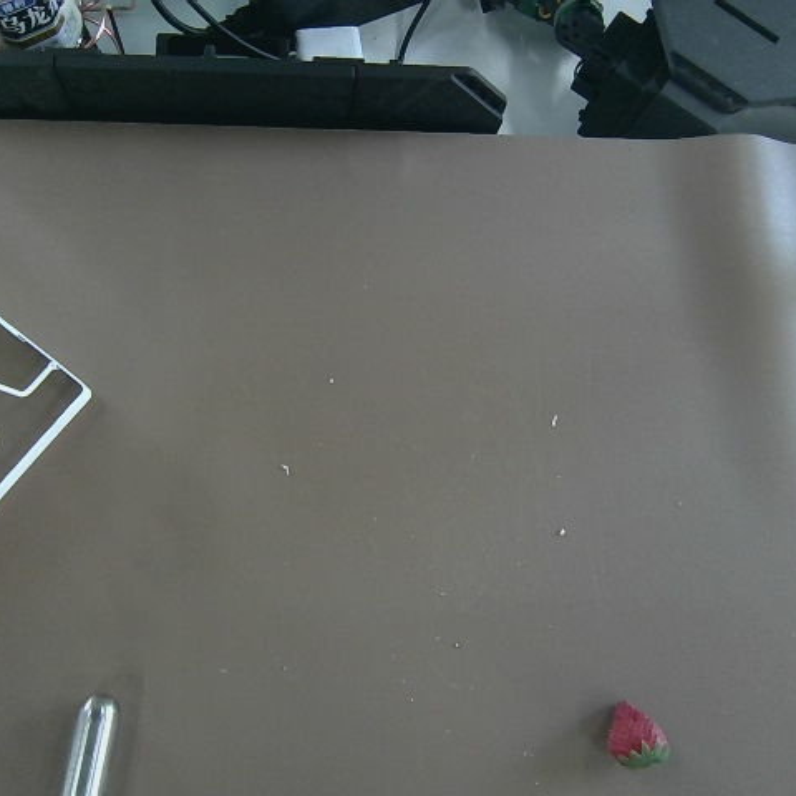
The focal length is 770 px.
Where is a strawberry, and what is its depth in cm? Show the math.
Location: (637, 742)
Endpoints: (615, 758), (653, 720)
Apparent size = sqrt((653 - 615)^2 + (758 - 720)^2) = 54 px
Real size ≈ 3.1 cm
Distance = focal length * real size / apparent size = 770 * 3.1 / 54 = 44.2 cm
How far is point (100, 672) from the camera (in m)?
0.445
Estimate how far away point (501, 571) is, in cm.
47.7
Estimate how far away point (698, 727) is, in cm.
46.9
